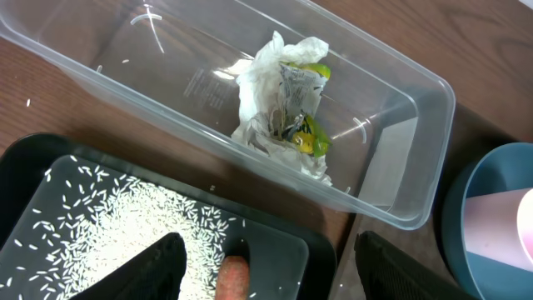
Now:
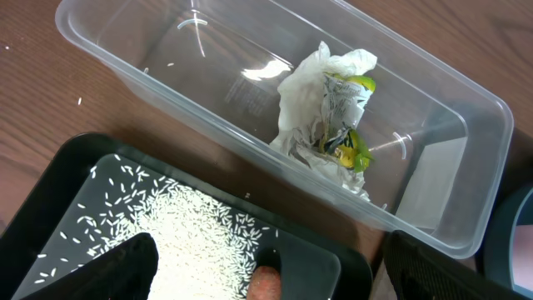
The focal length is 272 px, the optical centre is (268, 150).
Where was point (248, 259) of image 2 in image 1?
[216, 251]
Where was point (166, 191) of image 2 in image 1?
[127, 189]
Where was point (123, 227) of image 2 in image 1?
[84, 229]
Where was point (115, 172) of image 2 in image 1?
[72, 174]
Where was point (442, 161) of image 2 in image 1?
[397, 141]
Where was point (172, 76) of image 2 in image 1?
[129, 73]
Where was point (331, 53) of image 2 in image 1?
[285, 42]
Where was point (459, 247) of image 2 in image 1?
[410, 218]
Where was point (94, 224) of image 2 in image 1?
[52, 229]
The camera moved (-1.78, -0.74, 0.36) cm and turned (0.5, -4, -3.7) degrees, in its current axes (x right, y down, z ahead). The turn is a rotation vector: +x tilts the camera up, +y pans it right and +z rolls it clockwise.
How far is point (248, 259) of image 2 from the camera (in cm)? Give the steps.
Same point in image 1: (216, 251)
Lens distortion: small
Corrected for the turn = (216, 251) rotated by (-0.5, 4, 3.7) degrees = (229, 250)
Parallax in x = 229 - 248 = -19 px
Pixels from centre = 229 - 268 = -39 px
Depth = (focal length × move right - pixels from centre × move ahead) / parallax = (272 × (-1.78) - (-39) × 0.36) / (-19) = (-484.16 - (-14.04)) / (-19) = -470.12 / (-19) = 24.7 cm
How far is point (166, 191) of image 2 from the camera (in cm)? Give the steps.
Same point in image 1: (127, 189)
Lens distortion: small
Corrected for the turn = (127, 189) rotated by (-0.5, 4, 3.7) degrees = (148, 182)
Parallax in x = 148 - 166 = -18 px
Pixels from centre = 148 - 268 = -120 px
Depth = (focal length × move right - pixels from centre × move ahead) / parallax = (272 × (-1.78) - (-120) × 0.36) / (-18) = (-484.16 - (-43.2)) / (-18) = -440.96 / (-18) = 24.5 cm
